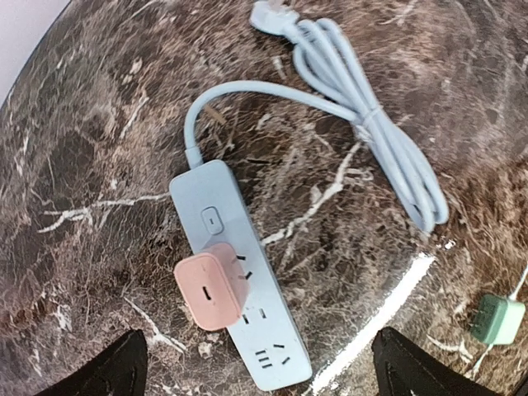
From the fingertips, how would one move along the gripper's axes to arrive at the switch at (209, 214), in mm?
left: 34 millimetres, then up: 2 millimetres, then forward: 102 millimetres
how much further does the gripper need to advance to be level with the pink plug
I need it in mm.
51 millimetres
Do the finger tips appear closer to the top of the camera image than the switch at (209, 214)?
no
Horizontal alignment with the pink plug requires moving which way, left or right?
left
